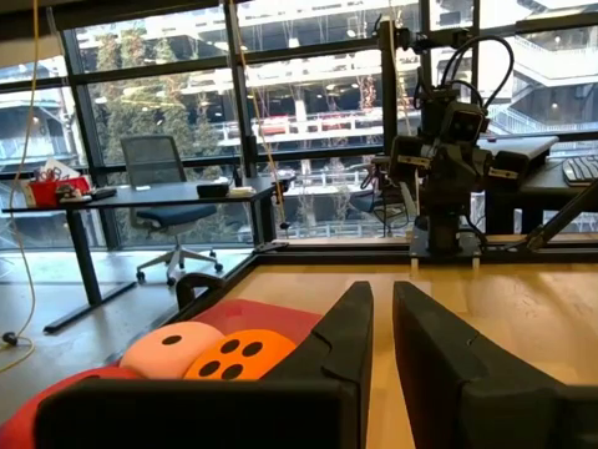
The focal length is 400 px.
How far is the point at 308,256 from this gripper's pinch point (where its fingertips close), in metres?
0.55

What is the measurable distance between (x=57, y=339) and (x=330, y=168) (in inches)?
63.46

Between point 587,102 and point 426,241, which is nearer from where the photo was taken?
point 426,241

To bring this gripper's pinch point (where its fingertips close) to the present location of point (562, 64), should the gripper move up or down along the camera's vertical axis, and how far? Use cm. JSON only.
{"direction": "up", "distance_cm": 84.0}

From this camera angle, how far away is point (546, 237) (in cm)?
56.8

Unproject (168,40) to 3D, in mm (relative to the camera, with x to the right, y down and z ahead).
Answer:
(-785, -1117, 2537)

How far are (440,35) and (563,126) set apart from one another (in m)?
1.91

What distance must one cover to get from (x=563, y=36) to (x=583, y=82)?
25.5cm

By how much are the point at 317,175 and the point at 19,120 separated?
2.17 metres

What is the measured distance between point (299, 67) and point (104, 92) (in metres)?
1.33

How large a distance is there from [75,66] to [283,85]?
141.4 centimetres

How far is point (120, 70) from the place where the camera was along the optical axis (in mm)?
2664

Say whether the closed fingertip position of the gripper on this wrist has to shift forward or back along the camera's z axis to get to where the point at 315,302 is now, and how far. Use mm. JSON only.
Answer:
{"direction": "forward", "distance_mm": 421}

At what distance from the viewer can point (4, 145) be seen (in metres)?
3.08

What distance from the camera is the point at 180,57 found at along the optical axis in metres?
2.55

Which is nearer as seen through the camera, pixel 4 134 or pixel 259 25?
pixel 259 25

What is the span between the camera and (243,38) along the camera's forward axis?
234.9 centimetres

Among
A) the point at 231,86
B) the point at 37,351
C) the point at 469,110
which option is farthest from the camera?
the point at 231,86

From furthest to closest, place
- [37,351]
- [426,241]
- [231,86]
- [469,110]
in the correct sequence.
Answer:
[231,86] > [37,351] > [426,241] > [469,110]

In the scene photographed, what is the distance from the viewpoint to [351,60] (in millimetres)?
2240

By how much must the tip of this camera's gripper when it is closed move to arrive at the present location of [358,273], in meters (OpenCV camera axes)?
(0.068, 0.053, 0.485)

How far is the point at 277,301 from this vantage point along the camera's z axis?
54.5cm

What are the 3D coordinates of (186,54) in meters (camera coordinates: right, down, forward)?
(-0.679, -1.034, 2.531)

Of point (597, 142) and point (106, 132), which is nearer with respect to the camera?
point (597, 142)

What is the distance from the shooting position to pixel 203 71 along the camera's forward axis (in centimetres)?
253.1

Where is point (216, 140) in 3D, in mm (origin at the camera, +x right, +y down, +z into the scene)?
(-517, -531, 2620)

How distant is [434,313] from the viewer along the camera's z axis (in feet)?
0.27
